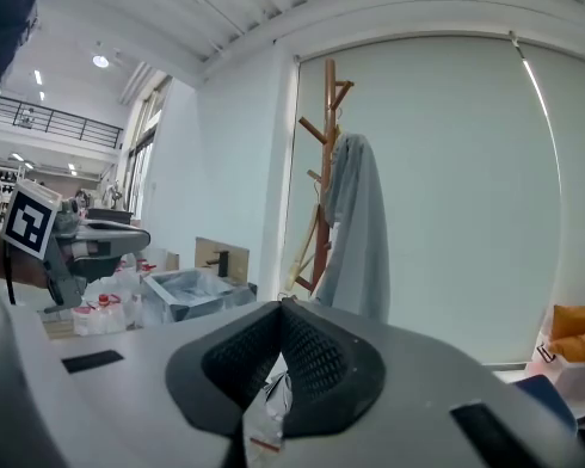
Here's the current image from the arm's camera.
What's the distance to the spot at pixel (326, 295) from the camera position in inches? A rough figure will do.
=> About 10 inches
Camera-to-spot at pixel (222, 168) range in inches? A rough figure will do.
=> About 50 inches
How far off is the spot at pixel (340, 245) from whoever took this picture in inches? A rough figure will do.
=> About 10 inches
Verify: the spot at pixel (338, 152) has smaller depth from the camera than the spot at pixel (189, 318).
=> Yes
